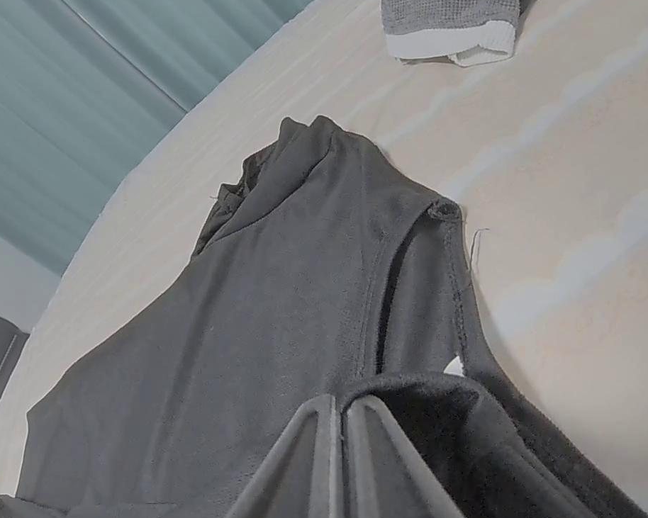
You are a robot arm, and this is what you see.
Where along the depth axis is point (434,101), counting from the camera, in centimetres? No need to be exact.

23

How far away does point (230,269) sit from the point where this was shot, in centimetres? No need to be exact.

28

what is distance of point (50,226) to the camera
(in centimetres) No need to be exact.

192

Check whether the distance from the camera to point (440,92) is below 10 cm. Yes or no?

No

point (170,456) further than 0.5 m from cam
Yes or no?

No

